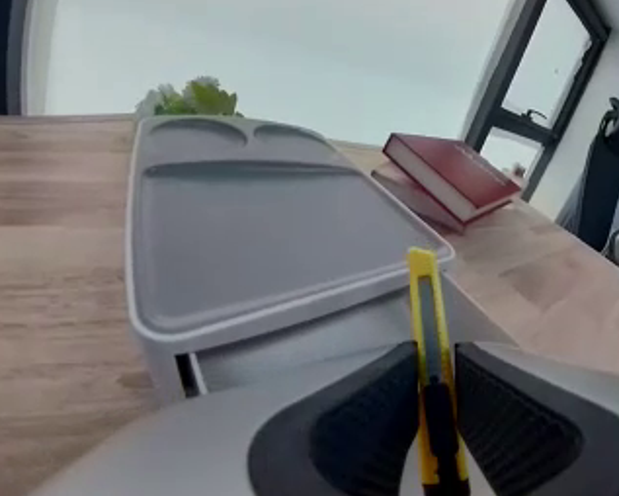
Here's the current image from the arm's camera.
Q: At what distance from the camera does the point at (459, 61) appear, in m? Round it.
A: 0.92 metres.
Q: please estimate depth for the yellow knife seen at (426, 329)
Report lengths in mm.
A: 115 millimetres.
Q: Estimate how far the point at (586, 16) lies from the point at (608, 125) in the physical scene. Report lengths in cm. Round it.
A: 98 centimetres.
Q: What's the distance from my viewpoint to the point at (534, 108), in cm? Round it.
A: 120 centimetres.
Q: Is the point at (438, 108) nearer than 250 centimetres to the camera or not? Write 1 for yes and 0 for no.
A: 1
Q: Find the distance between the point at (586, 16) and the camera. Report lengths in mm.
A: 794 millimetres.
